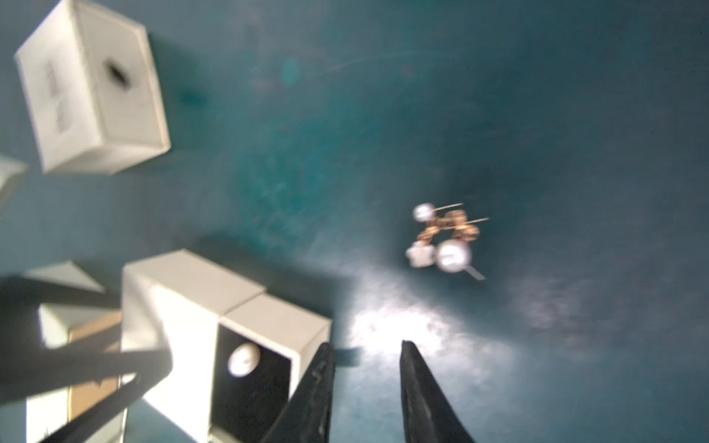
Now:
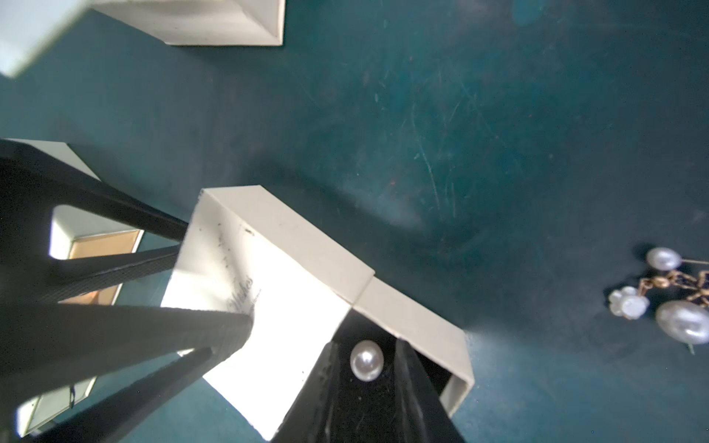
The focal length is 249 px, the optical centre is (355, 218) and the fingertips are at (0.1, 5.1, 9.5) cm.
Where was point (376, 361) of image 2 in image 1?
[248, 359]
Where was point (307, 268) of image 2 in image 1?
[192, 296]
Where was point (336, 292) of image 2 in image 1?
[212, 311]
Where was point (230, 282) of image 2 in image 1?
[152, 328]
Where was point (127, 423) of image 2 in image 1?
[84, 426]
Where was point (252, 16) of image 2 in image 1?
[136, 143]
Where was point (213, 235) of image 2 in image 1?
[135, 296]
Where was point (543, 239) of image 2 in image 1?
[354, 226]
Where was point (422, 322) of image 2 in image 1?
[284, 320]
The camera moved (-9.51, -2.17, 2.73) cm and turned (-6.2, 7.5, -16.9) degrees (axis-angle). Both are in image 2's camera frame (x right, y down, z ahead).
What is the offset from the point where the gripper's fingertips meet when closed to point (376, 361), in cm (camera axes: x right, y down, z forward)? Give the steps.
Same point in image 1: (248, 359)
Lens distortion: small
With the camera's turn undone = (248, 359) rotated by (6.2, -7.5, 16.9) degrees = (179, 293)
Parallax in x = 179 - 376 = -197 px
Pixels from centre = 179 - 355 = -176 px
Depth = (focal length * move right - pixels from centre * move ahead) / parallax = (249 * (-9.51) - (-176) * 2.73) / (-197) = (-2367.99 - (-480.48)) / (-197) = -1887.51 / (-197) = 9.6 cm
Right of the camera ≈ 0.8 cm
Down from the camera ≈ 5.1 cm
Offset = (right, down, depth) - fingertips = (0.8, 5.1, 9.6) - (0.1, 5.1, 9.5) = (0.7, 0.0, 0.1) cm
Between the fingers? yes
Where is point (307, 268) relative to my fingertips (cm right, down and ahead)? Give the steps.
Same point in image 1: (192, 296)
Lens distortion: small
With the camera's turn undone = (192, 296) rotated by (6.2, -7.5, 16.9) degrees = (131, 215)
Parallax in x = 131 - 307 = -176 px
Pixels from centre = 131 - 355 = -224 px
Depth = (focal length * move right - pixels from centre * move ahead) / parallax = (249 * (-9.51) - (-224) * 2.73) / (-176) = (-2367.99 - (-611.52)) / (-176) = -1756.47 / (-176) = 10.0 cm
Right of the camera ≈ -1.9 cm
Down from the camera ≈ 1.8 cm
Offset = (right, down, depth) - fingertips = (-1.9, 1.8, 10.0) - (0.1, 5.1, 9.5) = (-2.0, -3.3, 0.5) cm
Between the fingers? no
